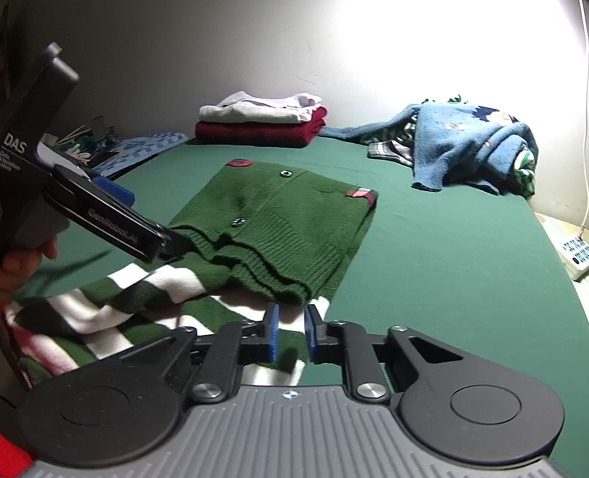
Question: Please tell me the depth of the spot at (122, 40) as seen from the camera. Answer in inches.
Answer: The spot at (122, 40) sits about 28.0 in away.

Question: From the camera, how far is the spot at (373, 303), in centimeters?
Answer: The depth is 22.1 cm.

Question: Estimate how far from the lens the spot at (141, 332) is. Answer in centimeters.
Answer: Roughly 18.0 cm.

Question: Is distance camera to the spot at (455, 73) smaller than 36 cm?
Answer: No

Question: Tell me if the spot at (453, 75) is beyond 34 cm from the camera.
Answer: Yes

